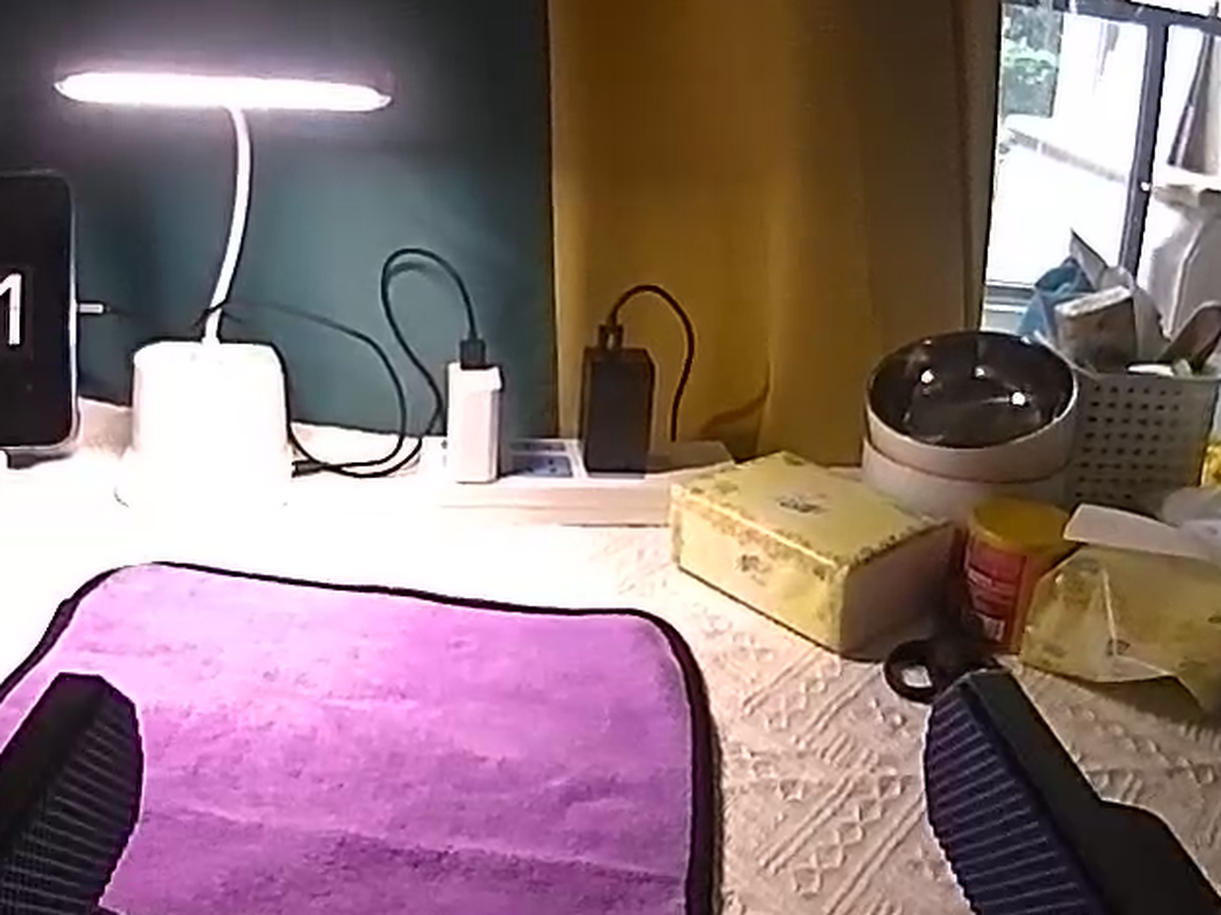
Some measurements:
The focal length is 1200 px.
If the image were cropped to keep only x >= width / 2, would the desk lamp be cut out?
[A] no
[B] yes
Answer: [B] yes
If the left half of the photo were blacked out, could you still see the tissue box at [823, 556]?
[A] yes
[B] no
Answer: [A] yes
